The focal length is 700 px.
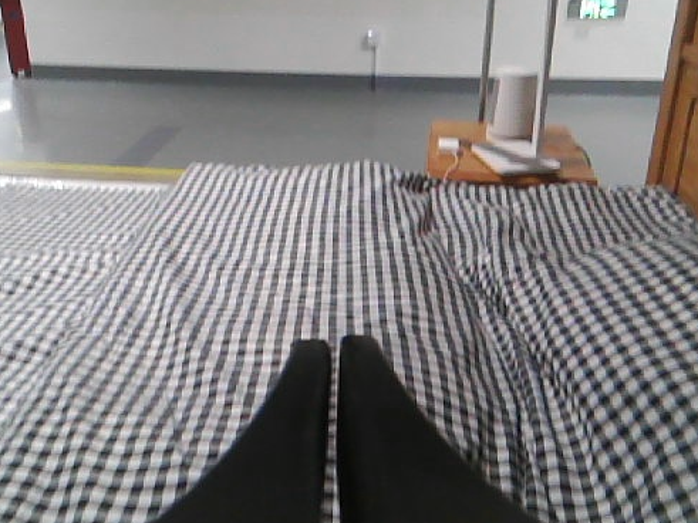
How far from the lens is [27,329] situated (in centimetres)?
102.0

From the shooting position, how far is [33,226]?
4.484 ft

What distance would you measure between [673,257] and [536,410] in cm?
25.1

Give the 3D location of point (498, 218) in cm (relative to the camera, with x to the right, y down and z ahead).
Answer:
(26.8, -7.8, 126.9)

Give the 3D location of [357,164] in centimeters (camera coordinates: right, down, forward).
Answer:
(1.8, -20.1, 144.5)

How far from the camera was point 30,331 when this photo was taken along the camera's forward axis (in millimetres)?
1016

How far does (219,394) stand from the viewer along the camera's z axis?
2.439 ft

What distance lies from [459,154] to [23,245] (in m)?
1.041

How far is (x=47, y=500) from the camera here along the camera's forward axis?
62.4 centimetres

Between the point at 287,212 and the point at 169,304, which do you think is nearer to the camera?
the point at 169,304

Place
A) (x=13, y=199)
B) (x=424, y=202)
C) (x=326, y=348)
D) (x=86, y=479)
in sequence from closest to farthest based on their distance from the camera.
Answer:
(x=326, y=348), (x=86, y=479), (x=424, y=202), (x=13, y=199)

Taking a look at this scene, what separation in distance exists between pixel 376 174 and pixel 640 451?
81.8 centimetres

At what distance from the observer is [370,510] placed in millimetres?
72

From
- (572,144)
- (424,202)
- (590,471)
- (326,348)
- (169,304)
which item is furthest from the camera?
(572,144)

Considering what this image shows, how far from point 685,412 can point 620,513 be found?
0.357ft

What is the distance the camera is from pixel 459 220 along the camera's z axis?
4.206 ft

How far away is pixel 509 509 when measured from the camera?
0.070 m

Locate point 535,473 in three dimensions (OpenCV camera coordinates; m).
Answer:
(0.186, 0.212, 0.727)

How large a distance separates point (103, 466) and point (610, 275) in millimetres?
621

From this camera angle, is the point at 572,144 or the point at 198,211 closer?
the point at 198,211

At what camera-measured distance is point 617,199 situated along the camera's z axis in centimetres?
139.2

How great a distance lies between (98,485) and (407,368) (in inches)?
13.34

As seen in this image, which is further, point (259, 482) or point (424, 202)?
point (424, 202)
